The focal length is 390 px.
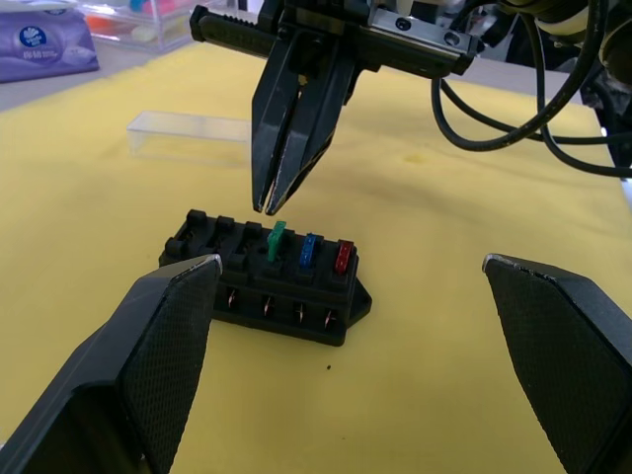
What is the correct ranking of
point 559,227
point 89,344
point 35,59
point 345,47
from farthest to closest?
point 35,59
point 559,227
point 345,47
point 89,344

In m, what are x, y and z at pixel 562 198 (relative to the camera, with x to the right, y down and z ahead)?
(0.195, -0.029, 0.305)

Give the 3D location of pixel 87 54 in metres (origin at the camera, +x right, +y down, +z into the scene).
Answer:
(-0.275, -0.217, 0.457)

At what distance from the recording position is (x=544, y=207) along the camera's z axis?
11.51 inches

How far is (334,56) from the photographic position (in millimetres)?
159

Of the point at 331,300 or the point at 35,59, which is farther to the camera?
the point at 35,59

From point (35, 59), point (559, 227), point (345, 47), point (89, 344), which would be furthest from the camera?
point (35, 59)

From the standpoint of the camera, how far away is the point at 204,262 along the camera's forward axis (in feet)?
0.304

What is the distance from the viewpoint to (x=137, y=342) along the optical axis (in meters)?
0.060

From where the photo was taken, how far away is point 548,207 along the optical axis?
0.961 ft

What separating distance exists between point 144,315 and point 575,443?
78 mm

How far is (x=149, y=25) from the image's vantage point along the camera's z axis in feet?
1.744

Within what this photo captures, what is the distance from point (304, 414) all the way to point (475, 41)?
166 millimetres

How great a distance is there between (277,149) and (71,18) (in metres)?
0.442

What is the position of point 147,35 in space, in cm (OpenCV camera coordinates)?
(-23.9, -28.3, 54.0)

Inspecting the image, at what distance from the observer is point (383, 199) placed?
279 millimetres

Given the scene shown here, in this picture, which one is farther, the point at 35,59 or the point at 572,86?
the point at 35,59

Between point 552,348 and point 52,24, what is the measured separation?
21.64 inches

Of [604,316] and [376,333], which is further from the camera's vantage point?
[376,333]

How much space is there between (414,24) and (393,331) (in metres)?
0.138

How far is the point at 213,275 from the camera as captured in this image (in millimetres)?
97

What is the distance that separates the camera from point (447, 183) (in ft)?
1.008

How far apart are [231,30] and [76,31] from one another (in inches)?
15.29
